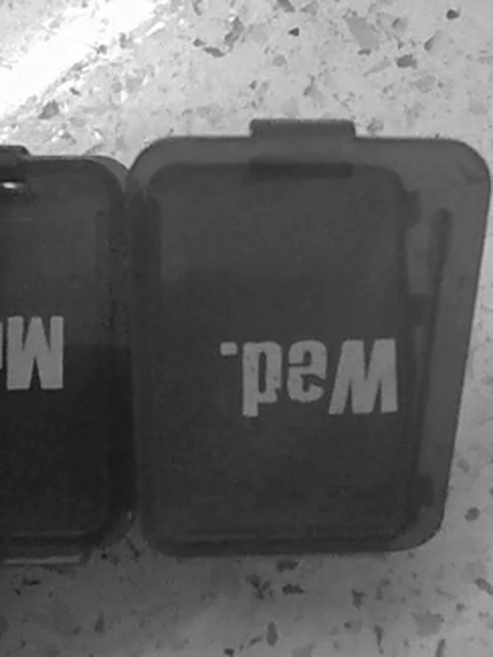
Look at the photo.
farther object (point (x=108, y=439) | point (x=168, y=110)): Point (x=168, y=110)
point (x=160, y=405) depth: 7.5 centimeters
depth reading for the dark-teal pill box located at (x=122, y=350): 7.5 centimeters
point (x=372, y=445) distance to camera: 7.6 centimeters
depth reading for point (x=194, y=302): 7.6 centimeters
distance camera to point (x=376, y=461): 7.6 centimeters
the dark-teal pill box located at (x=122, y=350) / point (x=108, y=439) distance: 0.9 centimeters
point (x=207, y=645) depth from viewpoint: 9.4 centimeters
